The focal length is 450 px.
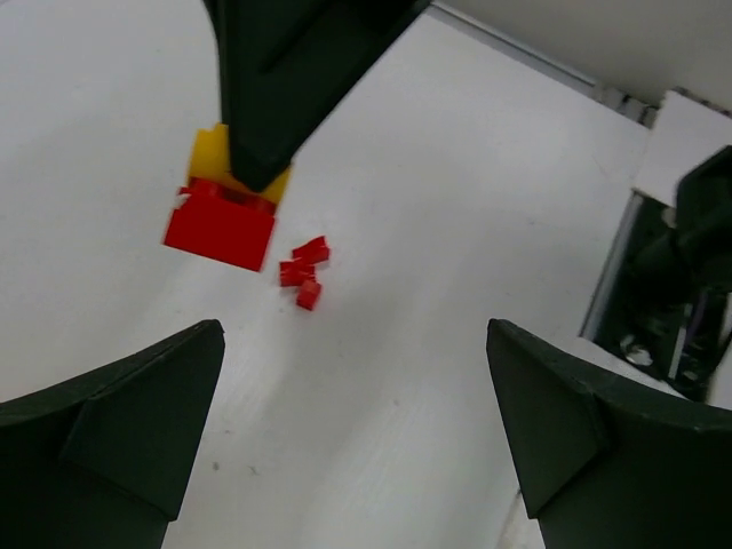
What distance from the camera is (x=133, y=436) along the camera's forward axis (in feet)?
0.313

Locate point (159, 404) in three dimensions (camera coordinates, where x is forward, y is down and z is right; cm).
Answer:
(10.7, 3.0, -5.0)

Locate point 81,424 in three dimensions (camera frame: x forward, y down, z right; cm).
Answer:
(7.8, 2.5, -5.1)

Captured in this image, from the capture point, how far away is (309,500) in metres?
0.323

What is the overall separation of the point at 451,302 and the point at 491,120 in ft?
0.780

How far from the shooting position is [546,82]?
0.552 metres

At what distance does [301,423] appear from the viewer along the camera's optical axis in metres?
0.344

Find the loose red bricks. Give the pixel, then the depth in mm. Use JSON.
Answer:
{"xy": [303, 273], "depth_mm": 387}

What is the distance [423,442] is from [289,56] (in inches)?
11.76

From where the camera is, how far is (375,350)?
1.236ft

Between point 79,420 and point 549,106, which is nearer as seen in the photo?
point 79,420

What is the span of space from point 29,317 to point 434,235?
0.349 meters

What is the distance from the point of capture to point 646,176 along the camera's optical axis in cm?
50.1

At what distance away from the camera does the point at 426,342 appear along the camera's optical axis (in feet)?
1.268

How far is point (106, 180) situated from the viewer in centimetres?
40.8

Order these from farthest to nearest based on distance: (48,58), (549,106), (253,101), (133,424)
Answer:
(549,106)
(48,58)
(253,101)
(133,424)

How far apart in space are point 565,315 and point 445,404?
14.9cm

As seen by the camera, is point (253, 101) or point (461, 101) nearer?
point (253, 101)
